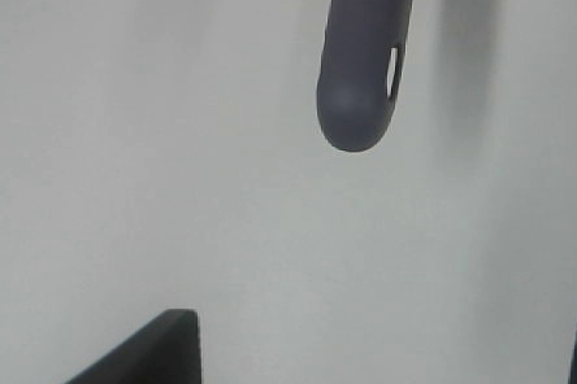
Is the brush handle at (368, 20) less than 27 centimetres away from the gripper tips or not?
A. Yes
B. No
A. Yes
